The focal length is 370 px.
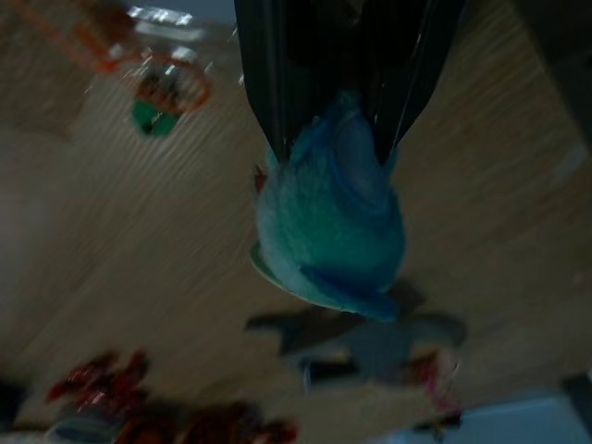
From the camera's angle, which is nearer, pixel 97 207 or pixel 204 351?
pixel 97 207

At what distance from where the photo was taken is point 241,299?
32.3 centimetres

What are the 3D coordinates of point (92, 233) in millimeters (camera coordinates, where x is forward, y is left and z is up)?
(275, 154, -3)

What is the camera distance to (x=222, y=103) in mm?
202

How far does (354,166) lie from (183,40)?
0.151m

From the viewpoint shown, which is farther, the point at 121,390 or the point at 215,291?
the point at 121,390

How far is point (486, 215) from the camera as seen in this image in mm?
250

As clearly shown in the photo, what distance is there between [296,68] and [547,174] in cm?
22.2

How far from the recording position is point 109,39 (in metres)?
0.179

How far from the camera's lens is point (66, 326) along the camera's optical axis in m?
0.369

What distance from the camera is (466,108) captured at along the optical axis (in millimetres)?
196

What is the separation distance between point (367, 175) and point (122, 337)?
1.259 ft

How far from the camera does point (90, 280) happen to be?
31.6 cm

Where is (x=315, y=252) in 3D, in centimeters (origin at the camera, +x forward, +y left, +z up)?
(7.4, -0.4, -0.5)

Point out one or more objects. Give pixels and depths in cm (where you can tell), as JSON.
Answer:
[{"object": "small green-and-orange keyring", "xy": [168, 88]}, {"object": "fob", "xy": [331, 220], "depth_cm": 7.0}]

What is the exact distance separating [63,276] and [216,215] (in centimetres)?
16.2

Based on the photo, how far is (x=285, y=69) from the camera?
66mm

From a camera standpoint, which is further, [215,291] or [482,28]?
[215,291]
